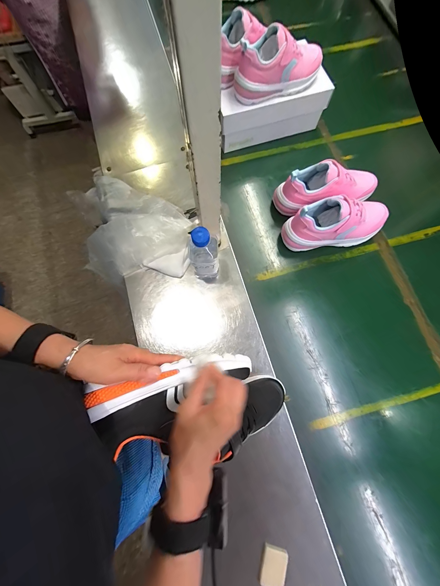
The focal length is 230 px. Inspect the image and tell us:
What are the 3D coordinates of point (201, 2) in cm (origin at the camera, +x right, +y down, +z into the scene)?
(-1.4, -21.8, 17.4)

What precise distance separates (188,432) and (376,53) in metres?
1.187

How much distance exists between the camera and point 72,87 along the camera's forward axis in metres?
1.007

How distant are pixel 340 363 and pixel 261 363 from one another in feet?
0.602

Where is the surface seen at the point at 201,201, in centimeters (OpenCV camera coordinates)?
(-3.1, -15.3, 38.7)

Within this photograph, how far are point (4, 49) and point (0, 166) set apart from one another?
0.660 metres

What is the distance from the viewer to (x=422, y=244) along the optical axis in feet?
1.945

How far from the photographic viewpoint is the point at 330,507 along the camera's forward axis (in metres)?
0.468

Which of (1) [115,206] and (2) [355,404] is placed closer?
(2) [355,404]

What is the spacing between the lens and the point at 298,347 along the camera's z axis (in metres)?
0.529

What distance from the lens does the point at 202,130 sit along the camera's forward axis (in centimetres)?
27.0

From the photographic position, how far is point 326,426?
489 mm

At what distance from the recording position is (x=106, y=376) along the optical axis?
0.901 feet

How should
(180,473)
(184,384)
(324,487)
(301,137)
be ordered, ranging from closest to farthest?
(180,473), (184,384), (324,487), (301,137)

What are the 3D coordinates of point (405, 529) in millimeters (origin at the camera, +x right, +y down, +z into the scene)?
(363, 464, 456)

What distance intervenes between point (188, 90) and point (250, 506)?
632 millimetres

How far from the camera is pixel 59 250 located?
4.191 ft

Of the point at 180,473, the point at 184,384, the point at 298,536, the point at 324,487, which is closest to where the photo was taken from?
the point at 180,473

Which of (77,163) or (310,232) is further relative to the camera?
(77,163)

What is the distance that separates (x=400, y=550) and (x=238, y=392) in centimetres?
52.3

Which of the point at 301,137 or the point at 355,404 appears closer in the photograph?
the point at 355,404

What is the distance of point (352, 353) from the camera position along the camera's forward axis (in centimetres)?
52.9

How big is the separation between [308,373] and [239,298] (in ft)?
0.737
